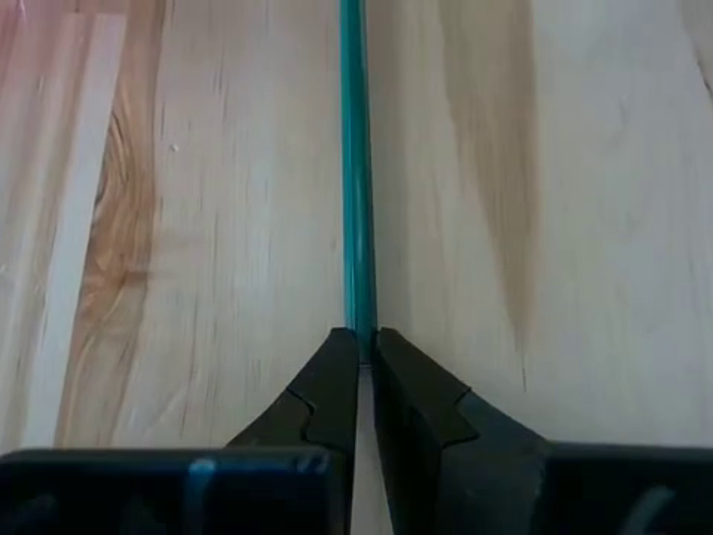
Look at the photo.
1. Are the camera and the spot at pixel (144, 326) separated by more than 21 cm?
No
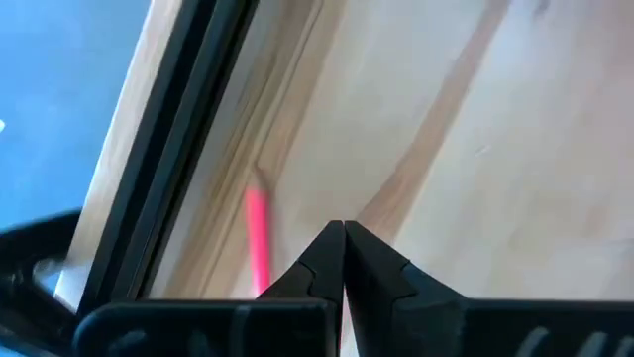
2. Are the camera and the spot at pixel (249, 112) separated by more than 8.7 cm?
Yes
